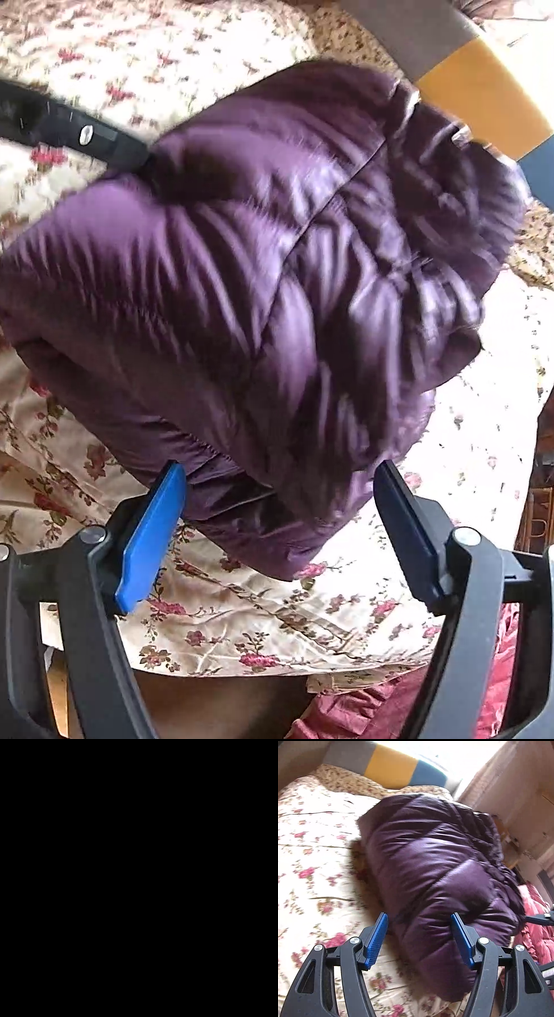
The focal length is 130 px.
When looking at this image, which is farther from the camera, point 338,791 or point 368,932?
point 338,791

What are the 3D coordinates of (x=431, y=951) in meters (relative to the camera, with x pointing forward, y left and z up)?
(0.112, -0.015, -0.071)

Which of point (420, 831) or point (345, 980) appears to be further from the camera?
point (420, 831)

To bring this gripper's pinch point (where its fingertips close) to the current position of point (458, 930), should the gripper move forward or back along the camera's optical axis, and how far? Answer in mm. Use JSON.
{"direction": "back", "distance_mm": 37}

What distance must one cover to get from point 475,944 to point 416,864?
0.10 metres

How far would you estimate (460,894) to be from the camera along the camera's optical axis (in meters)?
0.13

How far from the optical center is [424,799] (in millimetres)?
185

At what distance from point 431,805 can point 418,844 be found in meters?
0.08

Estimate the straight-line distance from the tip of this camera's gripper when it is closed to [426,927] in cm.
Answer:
1.5

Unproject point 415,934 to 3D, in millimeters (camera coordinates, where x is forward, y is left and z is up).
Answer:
(122, 1, -55)

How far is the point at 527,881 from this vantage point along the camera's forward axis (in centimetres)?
181.2

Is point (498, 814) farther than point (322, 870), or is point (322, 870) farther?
point (498, 814)

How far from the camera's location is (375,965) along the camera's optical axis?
5.09 inches

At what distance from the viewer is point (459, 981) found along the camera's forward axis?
3.67 inches

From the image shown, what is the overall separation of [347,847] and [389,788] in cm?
88.2

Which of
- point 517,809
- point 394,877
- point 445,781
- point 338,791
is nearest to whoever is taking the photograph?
point 394,877

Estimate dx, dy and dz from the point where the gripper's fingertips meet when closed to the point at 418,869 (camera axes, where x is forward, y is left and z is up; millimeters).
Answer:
(13, 1, 50)

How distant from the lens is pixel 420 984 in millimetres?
135

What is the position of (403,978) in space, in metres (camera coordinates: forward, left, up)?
(0.132, 0.017, -0.127)

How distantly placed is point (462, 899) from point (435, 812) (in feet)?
0.44

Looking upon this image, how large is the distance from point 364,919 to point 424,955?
0.09 meters

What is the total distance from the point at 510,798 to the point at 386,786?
2109 millimetres

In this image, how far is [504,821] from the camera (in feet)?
6.44

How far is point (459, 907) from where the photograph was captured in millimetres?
124

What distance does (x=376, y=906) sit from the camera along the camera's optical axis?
188mm

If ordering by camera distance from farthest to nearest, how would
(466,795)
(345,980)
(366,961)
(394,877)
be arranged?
1. (466,795)
2. (394,877)
3. (366,961)
4. (345,980)

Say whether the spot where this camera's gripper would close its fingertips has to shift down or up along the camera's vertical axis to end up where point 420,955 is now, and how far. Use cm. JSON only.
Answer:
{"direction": "down", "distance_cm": 4.0}
